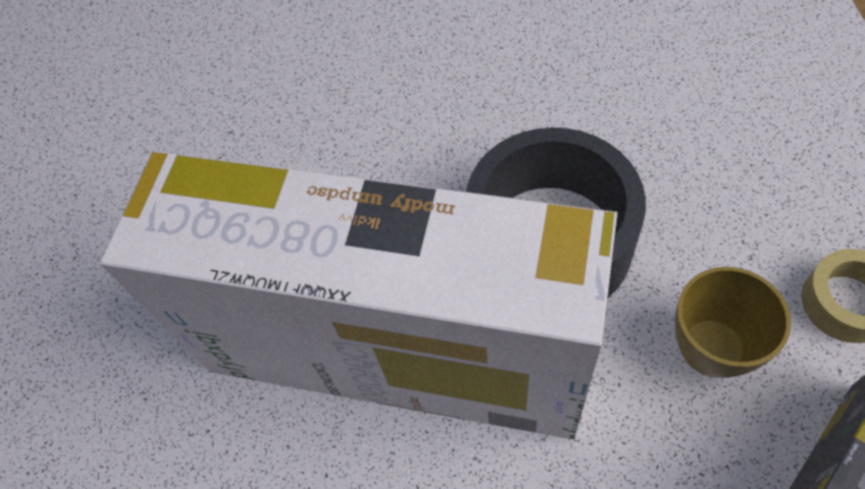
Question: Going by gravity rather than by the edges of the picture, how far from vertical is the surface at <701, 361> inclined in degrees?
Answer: 7

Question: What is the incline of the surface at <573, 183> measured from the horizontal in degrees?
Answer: 90

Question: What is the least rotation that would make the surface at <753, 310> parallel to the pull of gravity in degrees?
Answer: 13

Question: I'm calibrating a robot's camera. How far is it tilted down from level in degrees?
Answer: 61

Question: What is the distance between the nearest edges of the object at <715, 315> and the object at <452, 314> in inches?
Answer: 1.6

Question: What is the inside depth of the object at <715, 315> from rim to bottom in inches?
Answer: 1.7

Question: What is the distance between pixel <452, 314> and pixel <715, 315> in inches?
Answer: 7.5

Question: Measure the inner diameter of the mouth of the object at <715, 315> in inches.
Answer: 1.9

